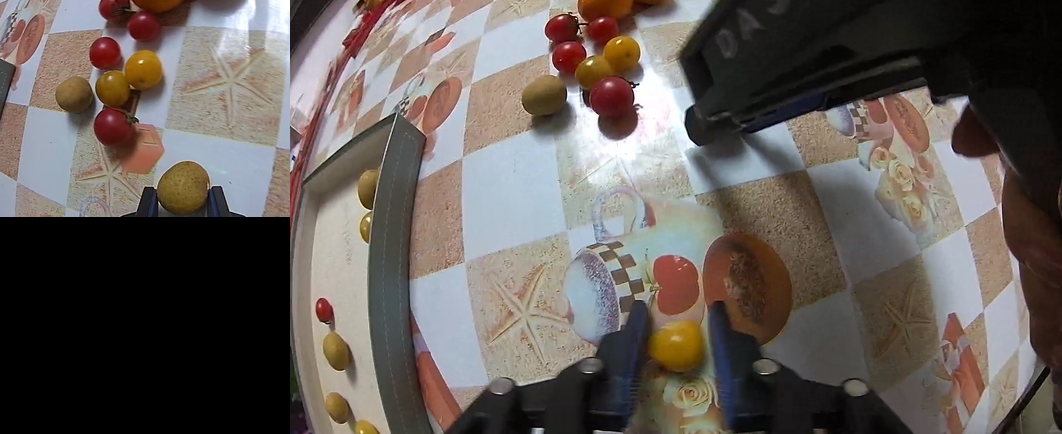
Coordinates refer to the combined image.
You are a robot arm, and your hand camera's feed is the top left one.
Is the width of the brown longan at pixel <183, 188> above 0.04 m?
nope
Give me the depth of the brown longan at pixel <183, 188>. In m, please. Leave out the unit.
0.112
